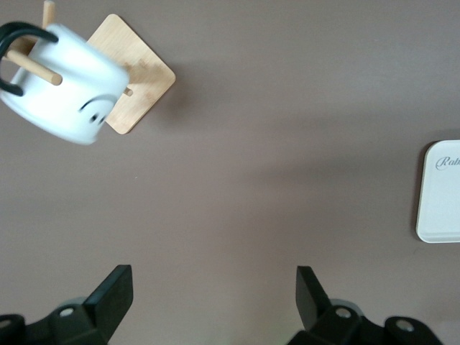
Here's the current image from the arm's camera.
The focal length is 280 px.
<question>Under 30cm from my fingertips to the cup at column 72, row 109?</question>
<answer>Yes</answer>
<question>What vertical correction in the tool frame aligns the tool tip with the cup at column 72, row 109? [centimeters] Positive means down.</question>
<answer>-11.5</answer>
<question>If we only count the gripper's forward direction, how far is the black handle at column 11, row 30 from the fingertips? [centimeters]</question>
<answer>7.6</answer>
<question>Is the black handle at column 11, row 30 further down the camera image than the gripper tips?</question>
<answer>No</answer>
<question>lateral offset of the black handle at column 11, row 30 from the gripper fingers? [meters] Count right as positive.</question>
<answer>-0.168</answer>
